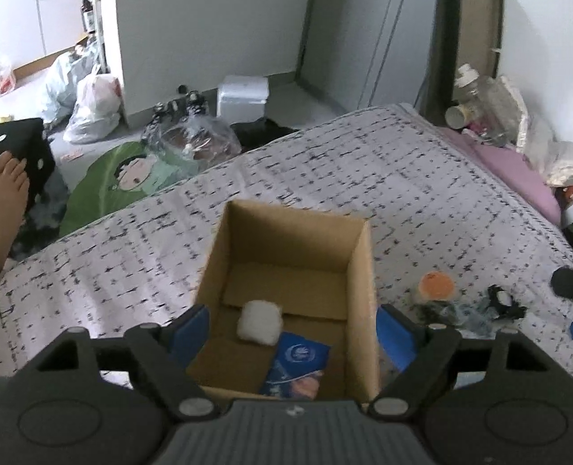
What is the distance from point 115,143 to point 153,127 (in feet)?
0.627

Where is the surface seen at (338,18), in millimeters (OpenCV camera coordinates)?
(226, -947, 1235)

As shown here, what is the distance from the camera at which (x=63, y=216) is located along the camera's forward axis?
909 mm

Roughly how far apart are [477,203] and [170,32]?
1188mm

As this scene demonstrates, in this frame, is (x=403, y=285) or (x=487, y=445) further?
(x=403, y=285)

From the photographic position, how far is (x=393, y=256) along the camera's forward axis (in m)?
0.429

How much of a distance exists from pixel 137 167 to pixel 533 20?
1411 millimetres

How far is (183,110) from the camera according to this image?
1.196m

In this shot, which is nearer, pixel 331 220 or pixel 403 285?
pixel 331 220

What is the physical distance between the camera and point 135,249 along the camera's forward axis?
385 mm

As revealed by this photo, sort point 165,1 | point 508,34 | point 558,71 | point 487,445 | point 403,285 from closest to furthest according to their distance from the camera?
point 487,445 < point 403,285 < point 558,71 < point 508,34 < point 165,1

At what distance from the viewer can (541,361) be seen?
0.065m

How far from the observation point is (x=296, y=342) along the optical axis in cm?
30.7

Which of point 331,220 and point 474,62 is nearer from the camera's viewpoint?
point 331,220

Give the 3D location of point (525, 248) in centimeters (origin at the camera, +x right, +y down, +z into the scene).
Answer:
(40.6, 2.8, 45.8)

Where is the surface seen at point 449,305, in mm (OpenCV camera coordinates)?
(177, 79, 325)

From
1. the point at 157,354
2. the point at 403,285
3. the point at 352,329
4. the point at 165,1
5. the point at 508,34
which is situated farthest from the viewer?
the point at 165,1

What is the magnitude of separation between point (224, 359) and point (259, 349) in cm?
3.7

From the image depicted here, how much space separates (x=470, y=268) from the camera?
0.426 m

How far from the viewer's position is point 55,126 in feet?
3.808

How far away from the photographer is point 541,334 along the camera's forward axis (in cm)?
34.9

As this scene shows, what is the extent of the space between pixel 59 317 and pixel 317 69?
1.535 m

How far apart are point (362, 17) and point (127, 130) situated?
3.549 feet
